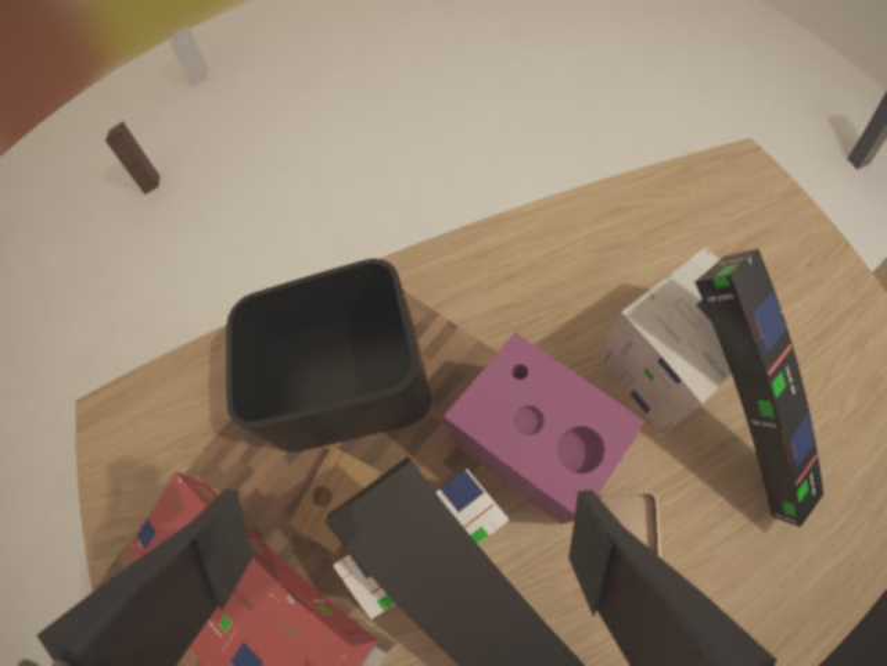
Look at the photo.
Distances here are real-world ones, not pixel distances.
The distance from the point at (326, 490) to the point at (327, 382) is 10.3 cm.
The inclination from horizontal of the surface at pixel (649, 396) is 90°.
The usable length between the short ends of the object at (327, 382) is 14.9 cm.
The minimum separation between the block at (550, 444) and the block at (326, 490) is 6.5 cm.
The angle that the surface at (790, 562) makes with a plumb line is 90°.
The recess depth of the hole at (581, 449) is 1.5 cm.
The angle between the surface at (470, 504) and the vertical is 90°.
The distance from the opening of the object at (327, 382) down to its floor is 7.6 cm.
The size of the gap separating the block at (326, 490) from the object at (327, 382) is 0.7 cm.
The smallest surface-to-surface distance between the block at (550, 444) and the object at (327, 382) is 3.3 cm.
